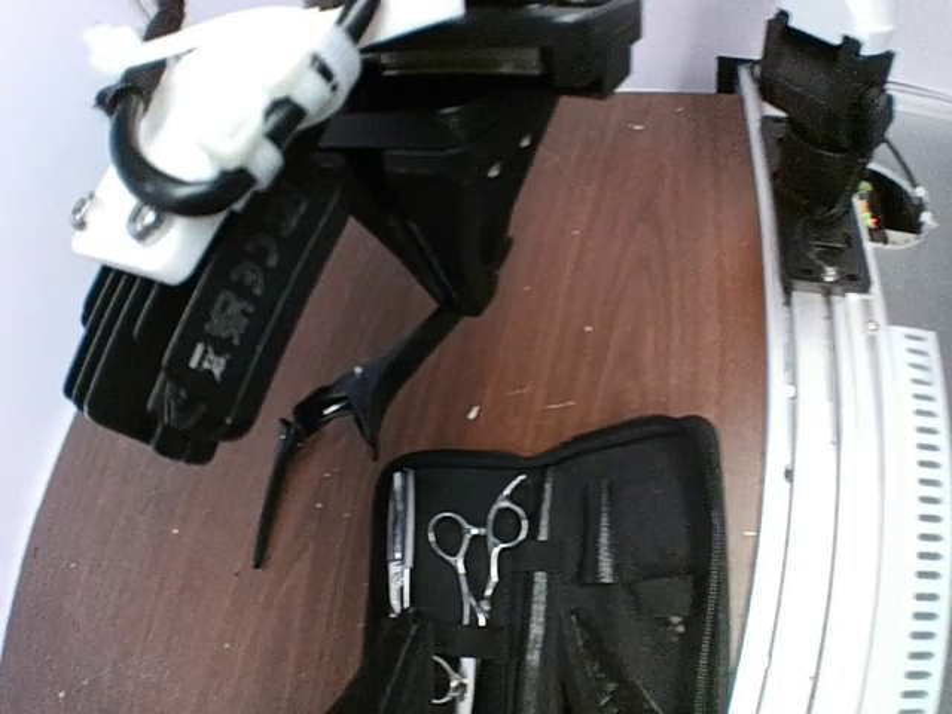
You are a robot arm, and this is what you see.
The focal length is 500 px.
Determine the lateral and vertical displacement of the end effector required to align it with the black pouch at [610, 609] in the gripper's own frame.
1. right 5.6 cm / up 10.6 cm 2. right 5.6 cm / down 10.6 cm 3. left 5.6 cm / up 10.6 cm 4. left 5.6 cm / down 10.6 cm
2. right 5.6 cm / down 10.6 cm
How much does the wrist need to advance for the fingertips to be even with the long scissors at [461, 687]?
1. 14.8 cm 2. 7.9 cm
2. 7.9 cm
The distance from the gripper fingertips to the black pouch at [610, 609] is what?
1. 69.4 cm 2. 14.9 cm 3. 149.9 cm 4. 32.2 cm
2. 14.9 cm
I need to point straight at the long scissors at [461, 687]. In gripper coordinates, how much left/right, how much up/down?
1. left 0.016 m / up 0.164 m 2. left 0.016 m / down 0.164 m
2. left 0.016 m / down 0.164 m
